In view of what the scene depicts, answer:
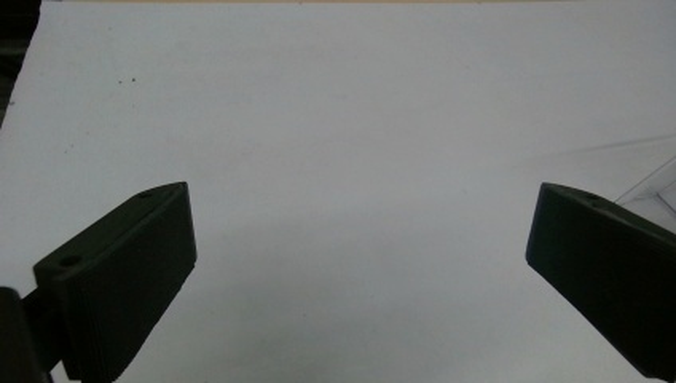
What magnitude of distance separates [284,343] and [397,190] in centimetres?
10.6

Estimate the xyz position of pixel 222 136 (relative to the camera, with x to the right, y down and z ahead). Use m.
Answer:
(-0.071, -0.034, 0.213)

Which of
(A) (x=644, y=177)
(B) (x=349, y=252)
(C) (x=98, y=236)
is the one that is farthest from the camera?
(A) (x=644, y=177)

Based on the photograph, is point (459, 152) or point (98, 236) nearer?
point (98, 236)

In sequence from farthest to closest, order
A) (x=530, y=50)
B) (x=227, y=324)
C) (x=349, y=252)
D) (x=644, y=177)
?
(x=530, y=50)
(x=644, y=177)
(x=349, y=252)
(x=227, y=324)

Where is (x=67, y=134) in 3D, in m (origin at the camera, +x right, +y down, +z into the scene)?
(-0.155, -0.033, 0.196)

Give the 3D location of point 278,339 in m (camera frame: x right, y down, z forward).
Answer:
(-0.026, 0.064, 0.150)

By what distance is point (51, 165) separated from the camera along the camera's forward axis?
0.603ft

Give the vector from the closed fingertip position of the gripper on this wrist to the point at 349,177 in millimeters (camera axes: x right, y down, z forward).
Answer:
(-3, -10, 97)

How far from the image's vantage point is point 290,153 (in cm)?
21.3

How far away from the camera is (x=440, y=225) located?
197 mm

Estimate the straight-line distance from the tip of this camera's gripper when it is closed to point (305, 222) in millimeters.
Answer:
81

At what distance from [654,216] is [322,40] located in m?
0.27

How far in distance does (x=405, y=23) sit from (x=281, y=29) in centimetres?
12.1

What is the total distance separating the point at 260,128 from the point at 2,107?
5.82 inches

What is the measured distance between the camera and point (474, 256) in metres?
0.19

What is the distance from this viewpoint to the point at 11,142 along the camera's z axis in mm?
188

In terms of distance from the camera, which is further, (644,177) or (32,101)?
(644,177)

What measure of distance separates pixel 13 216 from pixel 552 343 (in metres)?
0.27

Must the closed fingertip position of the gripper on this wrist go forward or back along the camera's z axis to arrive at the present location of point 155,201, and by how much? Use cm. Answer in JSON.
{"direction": "back", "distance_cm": 3.3}

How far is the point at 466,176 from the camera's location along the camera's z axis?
0.22m

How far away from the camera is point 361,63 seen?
0.28 m

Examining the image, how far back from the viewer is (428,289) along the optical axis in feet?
0.57

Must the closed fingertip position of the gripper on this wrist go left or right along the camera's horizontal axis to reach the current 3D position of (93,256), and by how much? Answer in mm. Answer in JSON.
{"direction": "left", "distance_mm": 52}

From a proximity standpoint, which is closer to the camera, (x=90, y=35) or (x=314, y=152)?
(x=314, y=152)

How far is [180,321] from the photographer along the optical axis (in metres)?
0.15
